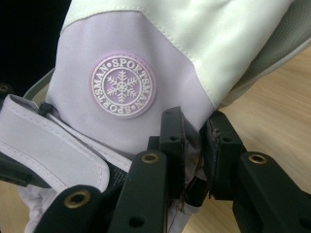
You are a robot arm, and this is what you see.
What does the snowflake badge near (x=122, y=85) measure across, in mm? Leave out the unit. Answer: 28
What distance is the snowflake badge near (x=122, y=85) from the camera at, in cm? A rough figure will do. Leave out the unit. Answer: 10
